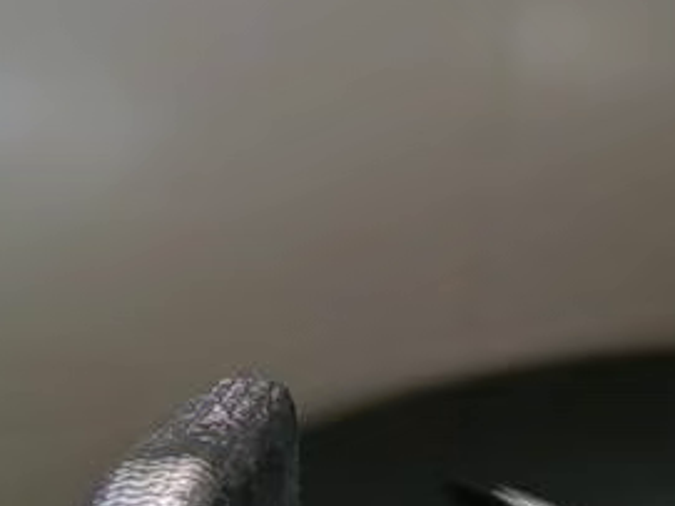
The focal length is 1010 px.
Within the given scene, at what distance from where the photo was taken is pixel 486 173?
363 millimetres

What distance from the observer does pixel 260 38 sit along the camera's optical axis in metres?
0.313

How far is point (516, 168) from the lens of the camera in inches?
14.43

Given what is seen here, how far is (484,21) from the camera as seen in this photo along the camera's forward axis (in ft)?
1.107

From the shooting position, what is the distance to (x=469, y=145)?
35.5 cm

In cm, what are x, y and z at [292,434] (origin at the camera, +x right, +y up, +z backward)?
(-0.4, -1.8, -10.1)

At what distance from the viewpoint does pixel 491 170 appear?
363 millimetres

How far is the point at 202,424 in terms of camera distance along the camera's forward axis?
8.3 cm

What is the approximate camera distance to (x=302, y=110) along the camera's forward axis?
0.328 m

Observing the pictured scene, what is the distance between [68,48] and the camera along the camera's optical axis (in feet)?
0.968
